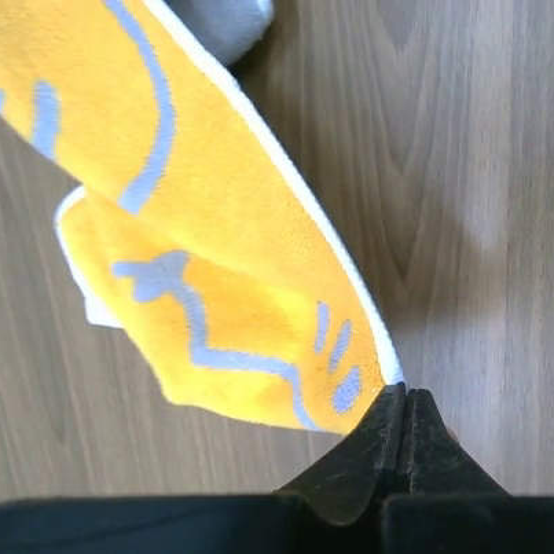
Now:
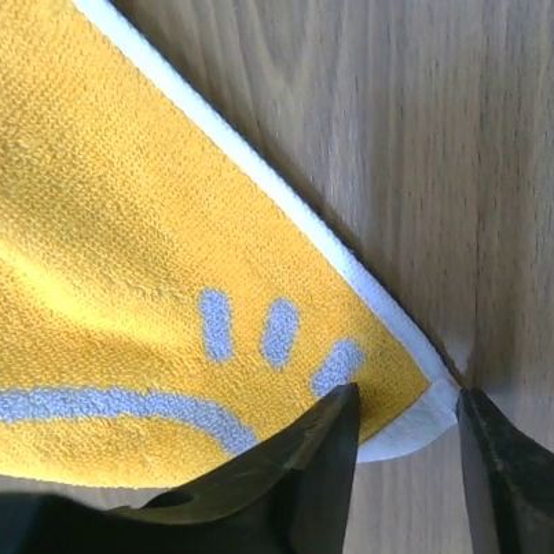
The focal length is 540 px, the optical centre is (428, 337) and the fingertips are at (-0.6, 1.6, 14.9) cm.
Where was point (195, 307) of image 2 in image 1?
[316, 312]
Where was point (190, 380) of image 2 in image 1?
[303, 361]
